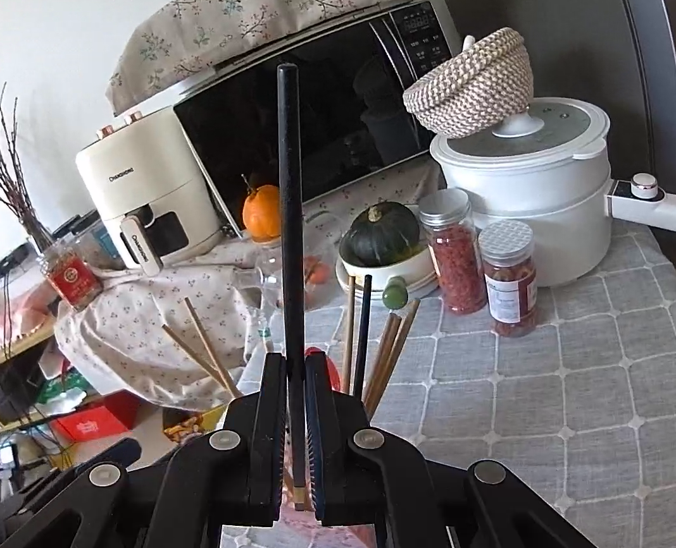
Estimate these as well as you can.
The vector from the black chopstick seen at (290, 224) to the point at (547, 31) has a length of 667 millimeters.
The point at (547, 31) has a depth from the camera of 494 millimeters.
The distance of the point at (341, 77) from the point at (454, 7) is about 444 millimeters.
